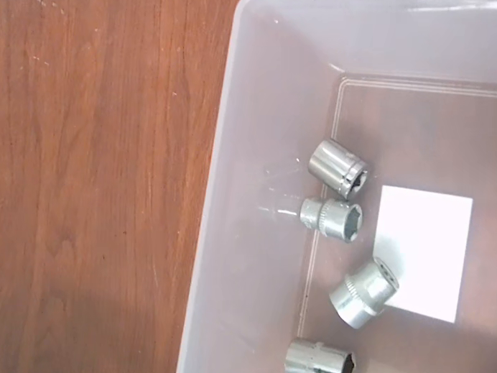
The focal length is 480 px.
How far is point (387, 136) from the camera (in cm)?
20.4
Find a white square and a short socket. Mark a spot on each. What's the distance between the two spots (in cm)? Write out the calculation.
White square: pixel (421, 222), depth ≈ 19.5 cm
Short socket: pixel (368, 287), depth ≈ 19.4 cm
Offset in the image plane ≈ 3.2 cm
Depth offset = 19.5 - 19.4 = 0.1 cm
Straight-line distance = √(offset in the image plane² + depth offset²) = √(3.2² + 0.1²) = 3.2 cm
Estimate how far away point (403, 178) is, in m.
0.200
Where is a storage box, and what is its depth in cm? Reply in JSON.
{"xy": [392, 69], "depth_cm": 19.3}
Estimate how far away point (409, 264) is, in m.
0.197
